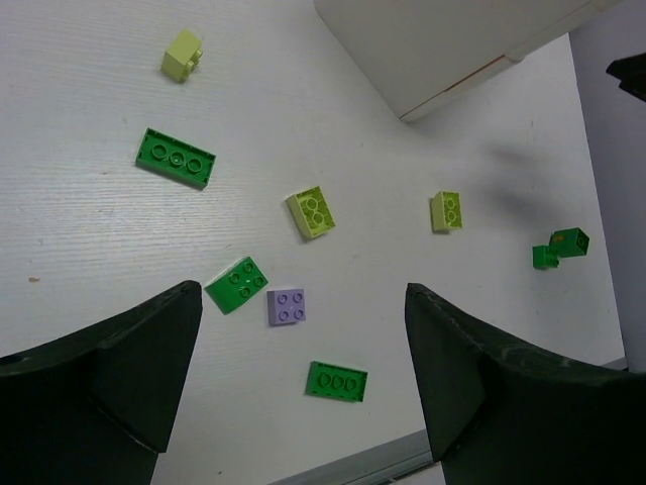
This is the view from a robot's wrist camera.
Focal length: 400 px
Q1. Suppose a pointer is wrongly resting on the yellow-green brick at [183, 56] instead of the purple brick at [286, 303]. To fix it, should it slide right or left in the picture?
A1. right

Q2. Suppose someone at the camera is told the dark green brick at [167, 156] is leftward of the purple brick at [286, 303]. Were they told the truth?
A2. yes

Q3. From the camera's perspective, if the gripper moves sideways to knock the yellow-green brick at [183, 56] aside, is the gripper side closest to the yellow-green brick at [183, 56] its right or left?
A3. left

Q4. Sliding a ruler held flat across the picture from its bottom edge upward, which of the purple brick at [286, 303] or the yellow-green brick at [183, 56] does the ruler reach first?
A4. the purple brick

